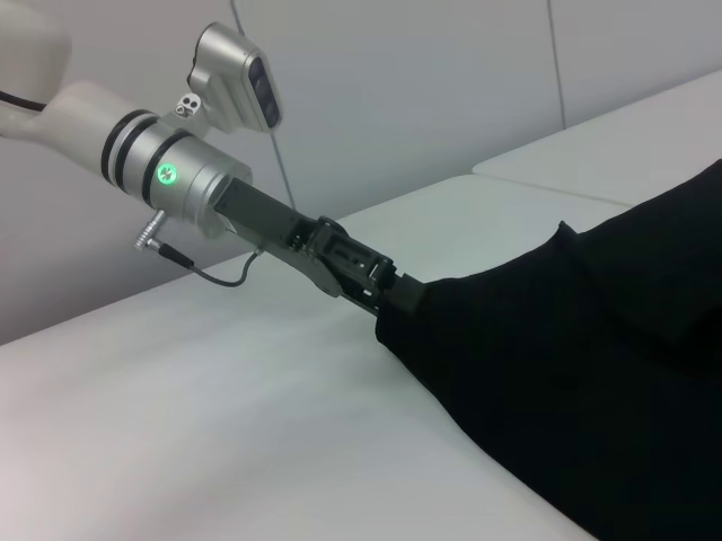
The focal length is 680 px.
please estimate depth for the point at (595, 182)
roughly 71 cm

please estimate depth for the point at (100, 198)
roughly 76 cm

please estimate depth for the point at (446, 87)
roughly 87 cm

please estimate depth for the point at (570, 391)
roughly 38 cm

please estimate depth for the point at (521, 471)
roughly 33 cm

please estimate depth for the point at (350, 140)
roughly 85 cm

